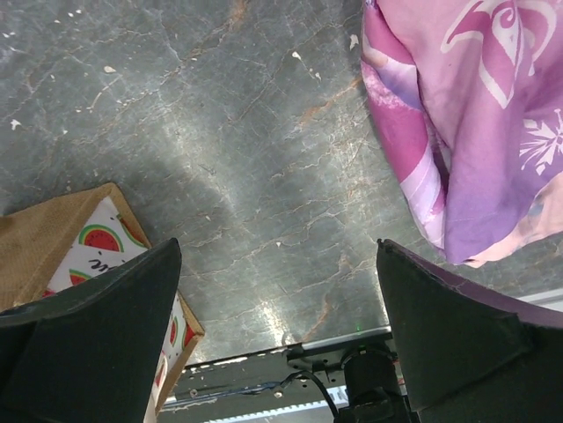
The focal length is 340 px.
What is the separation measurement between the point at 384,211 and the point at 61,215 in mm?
312

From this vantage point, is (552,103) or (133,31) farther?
(133,31)

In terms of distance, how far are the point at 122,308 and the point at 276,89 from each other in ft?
0.804

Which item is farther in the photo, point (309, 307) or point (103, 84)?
point (309, 307)

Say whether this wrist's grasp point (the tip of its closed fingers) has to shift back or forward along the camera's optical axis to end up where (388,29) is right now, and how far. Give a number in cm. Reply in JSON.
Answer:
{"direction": "forward", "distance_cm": 5.9}

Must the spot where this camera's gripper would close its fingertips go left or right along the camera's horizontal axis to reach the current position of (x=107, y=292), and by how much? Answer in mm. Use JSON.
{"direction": "left", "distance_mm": 44}

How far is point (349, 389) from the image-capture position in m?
0.403

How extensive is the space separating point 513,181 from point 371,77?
136 millimetres

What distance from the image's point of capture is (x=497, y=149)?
0.229 metres

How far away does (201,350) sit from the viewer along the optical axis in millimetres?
451

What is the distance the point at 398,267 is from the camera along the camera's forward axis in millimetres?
122

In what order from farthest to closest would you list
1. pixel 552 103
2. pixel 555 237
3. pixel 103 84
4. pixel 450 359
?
pixel 555 237
pixel 103 84
pixel 552 103
pixel 450 359

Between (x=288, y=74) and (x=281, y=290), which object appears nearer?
(x=288, y=74)

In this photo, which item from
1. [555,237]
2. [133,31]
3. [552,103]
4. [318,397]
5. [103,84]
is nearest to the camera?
[552,103]

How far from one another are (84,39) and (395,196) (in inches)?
12.23

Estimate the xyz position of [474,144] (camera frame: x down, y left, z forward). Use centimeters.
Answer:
(-4.6, -13.1, 23.2)

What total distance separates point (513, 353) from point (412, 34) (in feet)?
0.654

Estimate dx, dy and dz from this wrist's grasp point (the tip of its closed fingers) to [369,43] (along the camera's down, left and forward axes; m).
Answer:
(-0.125, -0.058, 0.069)

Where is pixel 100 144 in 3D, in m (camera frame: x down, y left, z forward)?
(-0.064, 0.172, 0.324)

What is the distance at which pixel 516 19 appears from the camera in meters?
0.188

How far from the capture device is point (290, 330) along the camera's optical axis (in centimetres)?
43.0

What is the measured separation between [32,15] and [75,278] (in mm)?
215

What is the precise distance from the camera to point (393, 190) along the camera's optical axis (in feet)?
1.107

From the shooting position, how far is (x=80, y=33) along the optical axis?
280mm

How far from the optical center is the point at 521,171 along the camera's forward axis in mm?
282

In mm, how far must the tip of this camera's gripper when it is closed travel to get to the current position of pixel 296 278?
249

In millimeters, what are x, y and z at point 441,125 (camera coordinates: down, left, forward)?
(-68, -124, 265)
